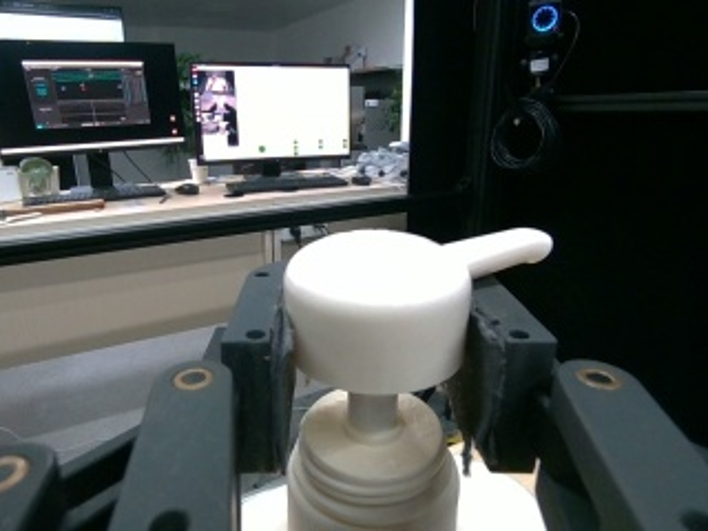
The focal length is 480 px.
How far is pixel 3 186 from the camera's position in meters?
1.456

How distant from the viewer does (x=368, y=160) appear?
1.959 m

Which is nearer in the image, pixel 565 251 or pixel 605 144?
pixel 605 144

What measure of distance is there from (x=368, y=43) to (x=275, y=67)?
4.342 metres

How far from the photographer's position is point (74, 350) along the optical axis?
1409mm

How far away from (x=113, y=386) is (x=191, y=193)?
32.68 inches

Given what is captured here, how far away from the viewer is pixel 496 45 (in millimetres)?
1191

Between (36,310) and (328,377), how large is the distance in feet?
5.042

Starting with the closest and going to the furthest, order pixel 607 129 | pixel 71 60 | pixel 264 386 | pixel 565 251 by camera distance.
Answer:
pixel 264 386 → pixel 607 129 → pixel 565 251 → pixel 71 60

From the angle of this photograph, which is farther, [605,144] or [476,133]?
[476,133]

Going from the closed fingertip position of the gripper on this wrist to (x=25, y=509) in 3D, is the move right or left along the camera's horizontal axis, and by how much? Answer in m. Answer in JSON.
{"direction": "left", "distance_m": 0.037}

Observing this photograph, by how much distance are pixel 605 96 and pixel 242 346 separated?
123.5cm

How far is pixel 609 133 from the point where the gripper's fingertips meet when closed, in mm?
1196

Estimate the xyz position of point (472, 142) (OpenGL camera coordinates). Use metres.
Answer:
(0.317, 0.331, -1.313)

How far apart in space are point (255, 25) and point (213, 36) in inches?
19.62

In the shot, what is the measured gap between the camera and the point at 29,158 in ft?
5.010

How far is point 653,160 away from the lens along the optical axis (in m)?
1.055

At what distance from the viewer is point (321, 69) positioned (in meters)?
1.783

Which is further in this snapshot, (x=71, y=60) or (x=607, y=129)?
(x=71, y=60)

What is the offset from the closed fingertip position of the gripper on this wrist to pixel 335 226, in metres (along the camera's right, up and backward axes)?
(-0.072, 0.144, -1.586)

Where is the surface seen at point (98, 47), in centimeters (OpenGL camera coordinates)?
(-84.0, 71.7, -152.5)

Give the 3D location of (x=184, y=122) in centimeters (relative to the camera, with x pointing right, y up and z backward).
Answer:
(-62.5, 52.6, -173.6)

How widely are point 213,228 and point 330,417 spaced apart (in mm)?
981

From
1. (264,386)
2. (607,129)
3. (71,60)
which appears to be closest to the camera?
(264,386)

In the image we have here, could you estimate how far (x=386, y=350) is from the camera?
76 millimetres

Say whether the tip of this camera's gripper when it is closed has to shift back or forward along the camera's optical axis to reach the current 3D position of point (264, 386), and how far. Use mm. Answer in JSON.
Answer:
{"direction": "back", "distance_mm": 38}

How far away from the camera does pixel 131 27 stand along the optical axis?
4.607 metres
